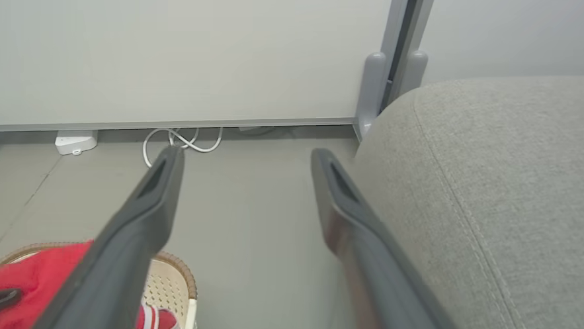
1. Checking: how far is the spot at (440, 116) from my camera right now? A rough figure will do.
Depth: 34 centimeters.
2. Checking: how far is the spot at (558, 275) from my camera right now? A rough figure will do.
Depth: 21 centimeters.
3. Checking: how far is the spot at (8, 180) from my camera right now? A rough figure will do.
Depth: 67 centimeters.
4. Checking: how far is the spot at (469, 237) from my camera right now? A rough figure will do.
Depth: 25 centimeters.
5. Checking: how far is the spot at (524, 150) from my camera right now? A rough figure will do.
Depth: 28 centimeters.
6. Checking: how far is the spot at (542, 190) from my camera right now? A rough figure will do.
Depth: 25 centimeters.
